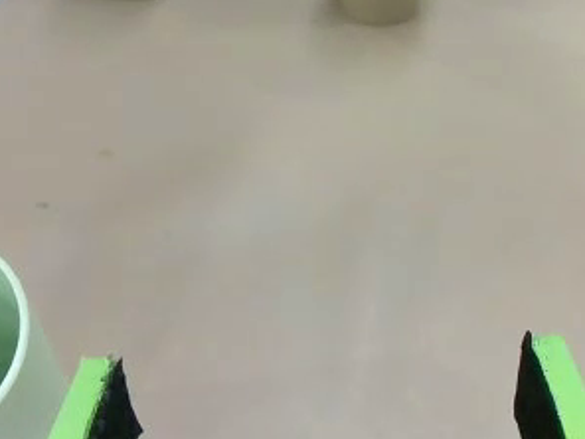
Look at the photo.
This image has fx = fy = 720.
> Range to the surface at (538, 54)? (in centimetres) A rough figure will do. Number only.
55
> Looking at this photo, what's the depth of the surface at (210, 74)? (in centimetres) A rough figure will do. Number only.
53
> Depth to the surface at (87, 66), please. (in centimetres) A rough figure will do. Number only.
54
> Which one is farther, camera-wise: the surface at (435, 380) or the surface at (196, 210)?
surface at (196, 210)
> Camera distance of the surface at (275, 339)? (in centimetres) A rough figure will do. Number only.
41
